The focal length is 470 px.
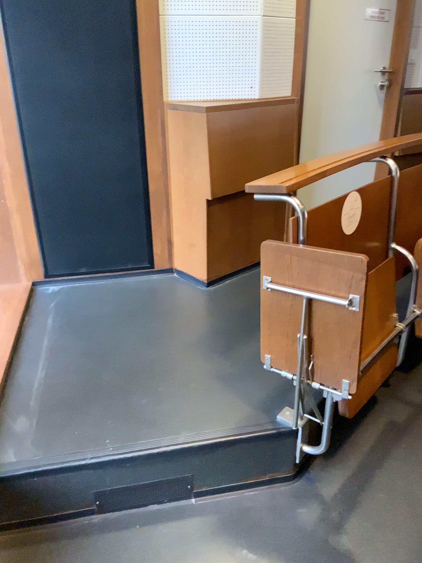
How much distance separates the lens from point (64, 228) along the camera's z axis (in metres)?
2.40

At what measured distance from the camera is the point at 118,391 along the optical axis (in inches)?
66.4

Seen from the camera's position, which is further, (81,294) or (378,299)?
(81,294)

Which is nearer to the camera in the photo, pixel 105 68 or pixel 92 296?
pixel 105 68

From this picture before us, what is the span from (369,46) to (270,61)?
2.85 feet

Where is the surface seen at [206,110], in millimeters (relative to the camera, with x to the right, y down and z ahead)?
(-16, -751, 2141)

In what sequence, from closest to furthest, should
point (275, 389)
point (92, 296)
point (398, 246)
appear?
point (275, 389), point (398, 246), point (92, 296)

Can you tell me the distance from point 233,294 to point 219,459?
3.27 feet

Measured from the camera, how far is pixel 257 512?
1.49 m

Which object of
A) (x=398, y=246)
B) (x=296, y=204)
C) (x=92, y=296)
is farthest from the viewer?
(x=92, y=296)

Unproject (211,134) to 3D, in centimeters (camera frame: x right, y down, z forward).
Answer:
(0, -64, 215)

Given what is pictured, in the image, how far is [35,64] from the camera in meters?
2.07

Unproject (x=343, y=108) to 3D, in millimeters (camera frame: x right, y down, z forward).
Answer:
(813, -1025, 2883)

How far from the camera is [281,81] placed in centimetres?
242

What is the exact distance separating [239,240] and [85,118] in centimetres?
98

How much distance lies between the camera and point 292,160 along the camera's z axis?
2.63 meters

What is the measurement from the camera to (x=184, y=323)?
212 cm

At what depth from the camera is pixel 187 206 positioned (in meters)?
2.38

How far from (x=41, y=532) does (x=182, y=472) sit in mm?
460

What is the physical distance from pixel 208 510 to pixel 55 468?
0.50 meters

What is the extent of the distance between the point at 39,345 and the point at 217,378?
2.54 feet

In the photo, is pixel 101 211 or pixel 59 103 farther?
pixel 101 211

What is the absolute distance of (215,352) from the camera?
6.27 ft
